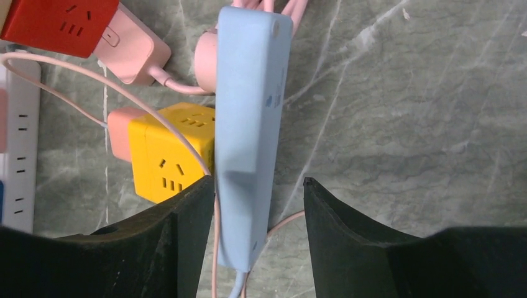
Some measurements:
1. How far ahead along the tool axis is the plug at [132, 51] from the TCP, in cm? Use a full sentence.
Counting only the direction the gripper points, the plug at [132, 51] is ahead of the jaw tips by 11.3 centimetres.
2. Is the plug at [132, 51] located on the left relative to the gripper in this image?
Yes.
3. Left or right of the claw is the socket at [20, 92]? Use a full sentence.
Relative to my fingers, the socket at [20, 92] is on my left.
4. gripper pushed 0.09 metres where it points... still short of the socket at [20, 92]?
Yes.
